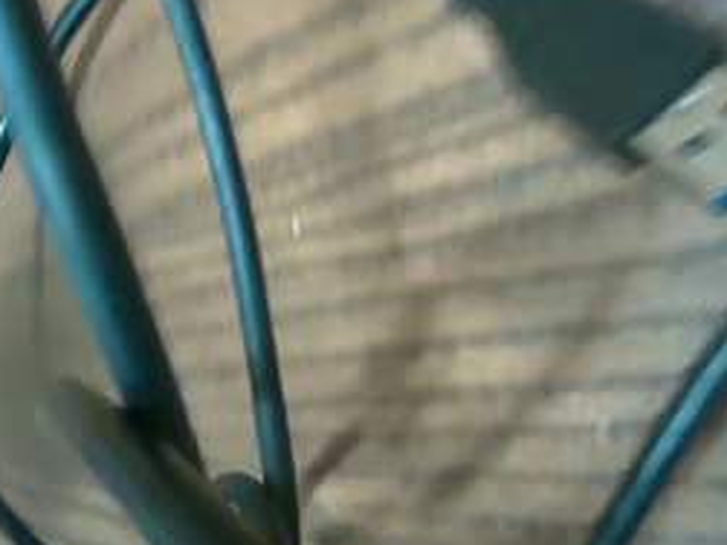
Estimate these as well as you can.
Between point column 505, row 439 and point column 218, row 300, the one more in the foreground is point column 505, row 439.
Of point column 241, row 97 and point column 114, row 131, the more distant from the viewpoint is point column 114, row 131.
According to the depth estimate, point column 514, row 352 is 13 cm from the camera.
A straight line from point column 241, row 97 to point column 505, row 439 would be 7 cm long.
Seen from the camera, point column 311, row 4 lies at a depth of 15 cm.
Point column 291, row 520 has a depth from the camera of 15 cm.
